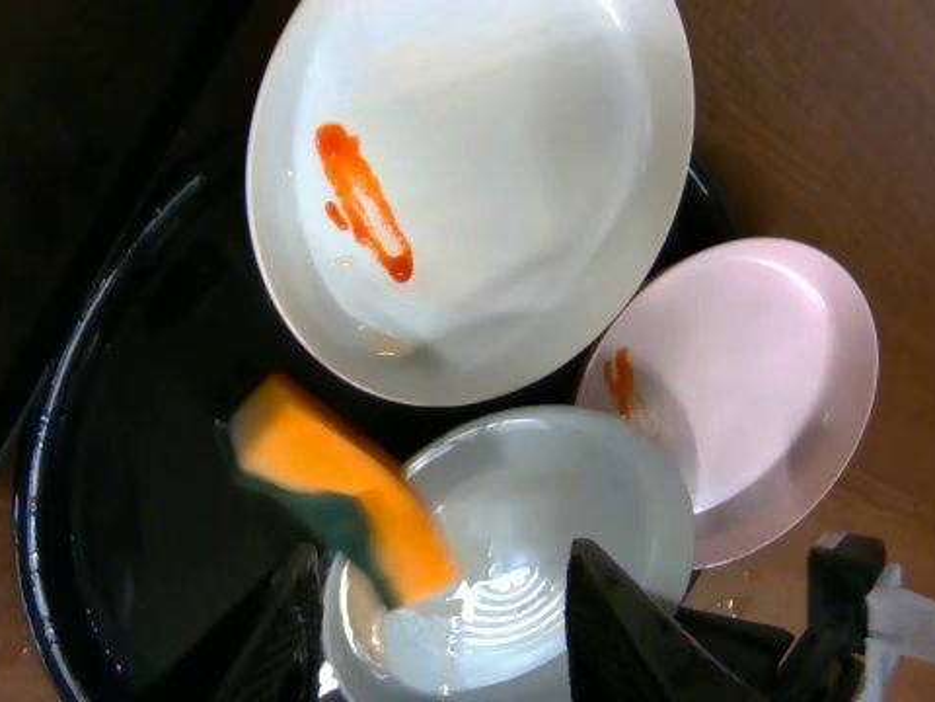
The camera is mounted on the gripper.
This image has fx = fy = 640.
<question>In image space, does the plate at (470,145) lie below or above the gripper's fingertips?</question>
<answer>The plate at (470,145) appears above the gripper's fingertips in the photo.</answer>
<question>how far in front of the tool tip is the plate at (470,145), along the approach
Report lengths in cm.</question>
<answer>The plate at (470,145) is 19.3 centimetres ahead.</answer>
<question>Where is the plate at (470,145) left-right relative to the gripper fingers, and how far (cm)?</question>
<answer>Close to 0.9 centimetres to the right.</answer>
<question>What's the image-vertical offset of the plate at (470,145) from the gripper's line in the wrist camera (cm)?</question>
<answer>That's 3.5 centimetres up, gripper frame.</answer>
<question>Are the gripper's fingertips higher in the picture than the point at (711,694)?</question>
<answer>Yes.</answer>
